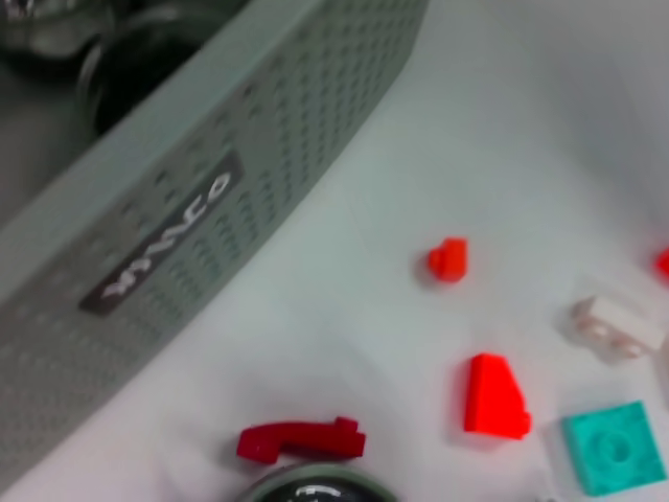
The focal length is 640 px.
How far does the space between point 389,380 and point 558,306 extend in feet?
0.269

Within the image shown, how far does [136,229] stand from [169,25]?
0.145 metres

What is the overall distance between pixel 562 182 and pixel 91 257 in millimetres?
226

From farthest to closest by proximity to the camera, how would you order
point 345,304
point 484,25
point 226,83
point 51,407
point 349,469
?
point 484,25, point 345,304, point 349,469, point 51,407, point 226,83

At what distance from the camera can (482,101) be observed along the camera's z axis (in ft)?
1.007

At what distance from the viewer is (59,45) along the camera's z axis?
0.275 metres

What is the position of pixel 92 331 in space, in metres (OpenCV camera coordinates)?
(-0.064, 0.021, 0.175)

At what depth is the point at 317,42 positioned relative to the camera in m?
0.168

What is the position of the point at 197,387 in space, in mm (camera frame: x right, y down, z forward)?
(-53, 54, 259)

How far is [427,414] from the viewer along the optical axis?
26.2 centimetres

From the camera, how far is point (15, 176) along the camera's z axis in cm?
27.7

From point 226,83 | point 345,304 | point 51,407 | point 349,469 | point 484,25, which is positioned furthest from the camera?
point 484,25

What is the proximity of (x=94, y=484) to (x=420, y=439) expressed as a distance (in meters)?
0.128

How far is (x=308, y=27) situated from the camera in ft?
0.513

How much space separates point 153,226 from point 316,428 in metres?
0.119

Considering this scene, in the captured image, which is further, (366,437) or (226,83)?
(366,437)

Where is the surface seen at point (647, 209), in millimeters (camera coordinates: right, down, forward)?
(147, -21, 296)

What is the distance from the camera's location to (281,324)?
0.884ft

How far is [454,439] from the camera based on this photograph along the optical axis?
0.260m

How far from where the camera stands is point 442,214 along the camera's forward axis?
289mm

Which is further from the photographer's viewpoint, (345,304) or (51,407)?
(345,304)

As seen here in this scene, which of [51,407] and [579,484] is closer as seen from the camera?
[51,407]

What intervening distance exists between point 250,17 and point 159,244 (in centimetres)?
6.2
